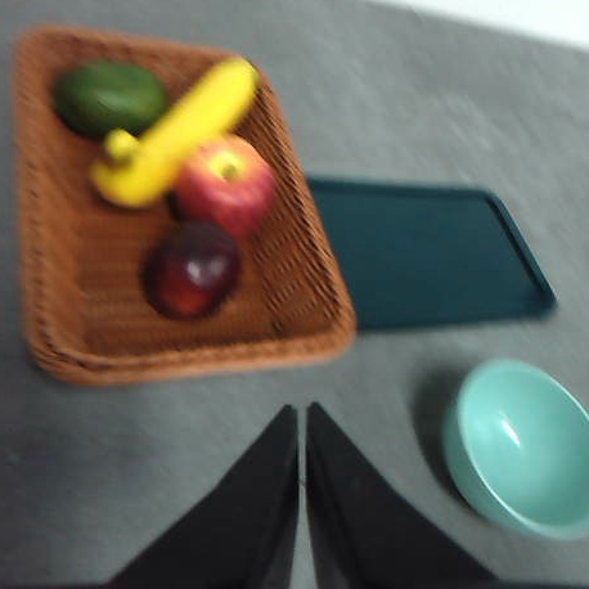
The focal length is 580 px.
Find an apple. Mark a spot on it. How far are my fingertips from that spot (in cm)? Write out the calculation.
Where the fingertips would meet: pixel (307, 421), depth ≈ 12.3 cm
Apple: pixel (225, 184), depth ≈ 39.6 cm
Ahead = object depth − fingertip depth = 39.6 − 12.3 = 27.3 cm
Right of the fingertips ≈ -5.3 cm
Down from the fingertips ≈ -9.5 cm
Straight-line distance = √(ahead² + right² + down²) = √(27.3² + (-5.3)² + (-9.5)²) = 29.4 cm
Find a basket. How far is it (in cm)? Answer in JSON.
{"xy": [63, 320], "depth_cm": 33.1}
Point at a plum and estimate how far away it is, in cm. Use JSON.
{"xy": [192, 268], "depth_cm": 35.2}
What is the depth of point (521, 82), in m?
0.840
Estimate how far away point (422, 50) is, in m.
0.782
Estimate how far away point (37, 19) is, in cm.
52.8
